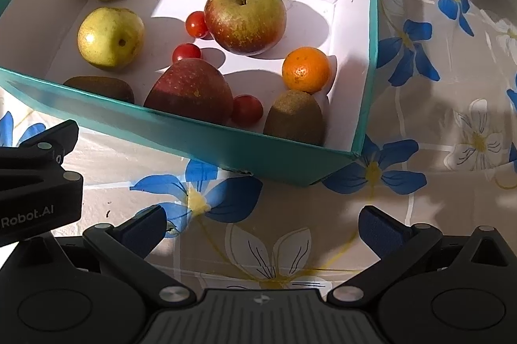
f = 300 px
How far should the jaws open to grab the orange fruit (centimetres)? Roughly is fine.

4

Straight-line distance, the red tomato located at (x=194, y=24) to the orange fruit located at (x=307, y=65) (centimetres)? Roughly is fine.

11

